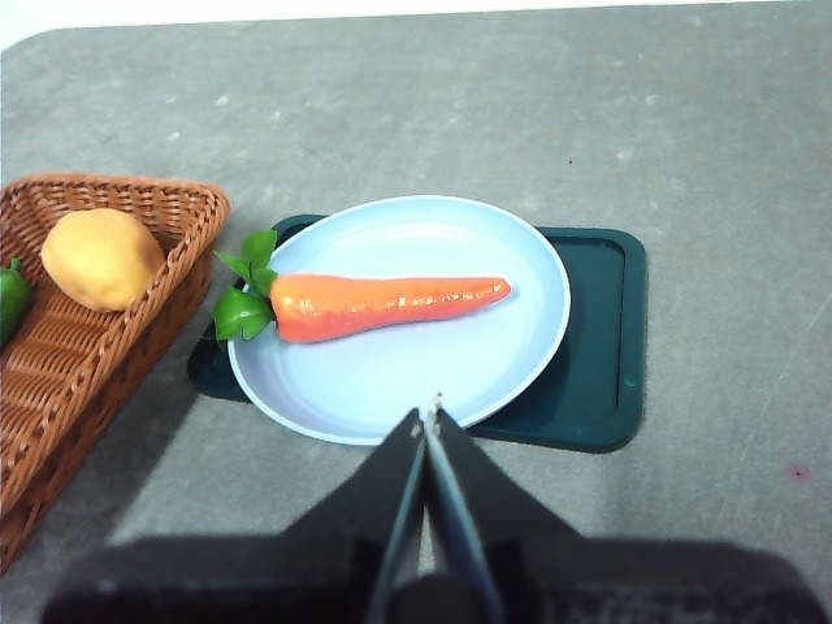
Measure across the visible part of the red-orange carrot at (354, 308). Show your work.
Actual size ≈ 12.2 cm
Edge pixels: (272, 308), (484, 308)
Size in the image = 484 − 272 = 212 px
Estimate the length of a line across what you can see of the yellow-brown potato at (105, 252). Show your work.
Actual size ≈ 6.5 cm
Edge pixels: (67, 296), (136, 218)
Size in the image = √((136 − 67)² + (296 − 218)²) = 104 px
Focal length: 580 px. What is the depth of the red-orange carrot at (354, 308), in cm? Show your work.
Distance = focal length × actual size ÷ size in the image = 580 × 12.2 ÷ 212 = 33.4 cm
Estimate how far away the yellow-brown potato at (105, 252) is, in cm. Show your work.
Distance = focal length × actual size ÷ size in the image = 580 × 6.5 ÷ 104 = 36.2 cm
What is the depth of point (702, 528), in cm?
26.5
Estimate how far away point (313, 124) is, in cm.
55.6
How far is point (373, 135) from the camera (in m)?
0.528
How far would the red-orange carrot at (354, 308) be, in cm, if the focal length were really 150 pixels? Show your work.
Distance = focal length × actual size ÷ size in the image = 150 × 12.2 ÷ 212 = 8.6 cm
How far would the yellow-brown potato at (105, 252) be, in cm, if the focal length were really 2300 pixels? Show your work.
Distance = focal length × actual size ÷ size in the image = 2300 × 6.5 ÷ 104 = 143.8 cm
